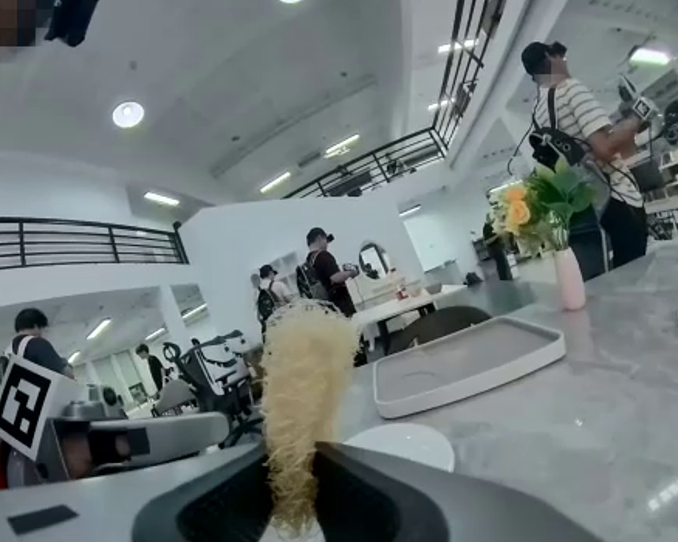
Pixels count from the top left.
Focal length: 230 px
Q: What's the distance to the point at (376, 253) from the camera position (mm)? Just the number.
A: 3524
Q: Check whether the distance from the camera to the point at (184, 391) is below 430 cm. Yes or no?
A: yes
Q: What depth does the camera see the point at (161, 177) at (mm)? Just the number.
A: 4090
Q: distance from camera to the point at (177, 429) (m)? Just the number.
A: 0.108
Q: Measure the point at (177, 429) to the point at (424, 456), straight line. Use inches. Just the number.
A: 9.6
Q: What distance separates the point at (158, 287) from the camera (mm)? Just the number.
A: 3195
